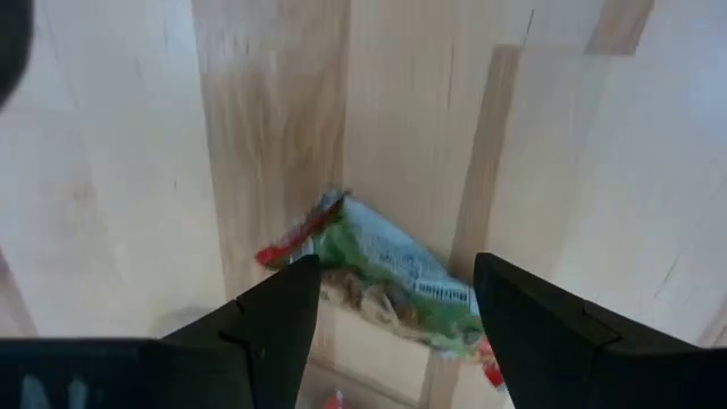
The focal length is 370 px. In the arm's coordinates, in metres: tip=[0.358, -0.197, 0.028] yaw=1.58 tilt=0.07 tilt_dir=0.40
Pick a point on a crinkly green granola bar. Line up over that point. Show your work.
Crinkly green granola bar: at (386, 273)
Going straight down, the gripper lands at: (392, 233)
Error right in the picture ≈ -0.002 m
Error up in the picture ≈ -0.011 m
Picture right, in the arm's axes = (cos(yaw), sin(yaw)) = (cos(1.58), sin(1.58)) = (-0.009, 1.000)
Picture up, in the arm's axes = (-sin(yaw), cos(yaw)) = (-1.000, -0.009)
Move = error right × picture right + error up × picture up = -0.002 × (-0.009, 1.000) + (-0.011) × (-1.000, -0.009) = (0.011, -0.002) m
New position = tip + move = (0.358, -0.197) + (0.011, -0.002) = (0.369, -0.199) m
Distance to move = √(0.011² + (-0.002)²) = 0.011 m
Lined up to begin with (within 0.02 m)? 0.011 < 0.02, so yes
